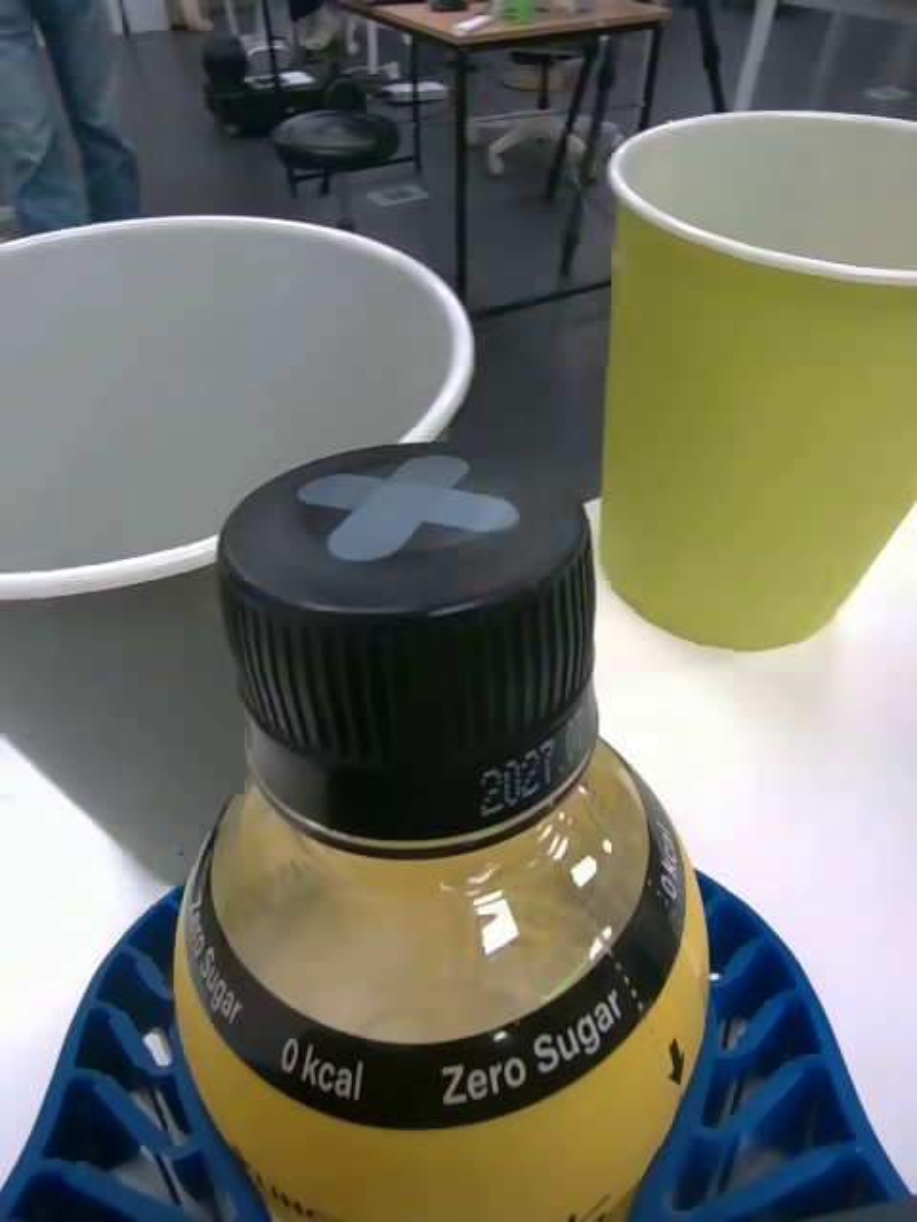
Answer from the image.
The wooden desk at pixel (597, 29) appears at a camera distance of 1712 millimeters.
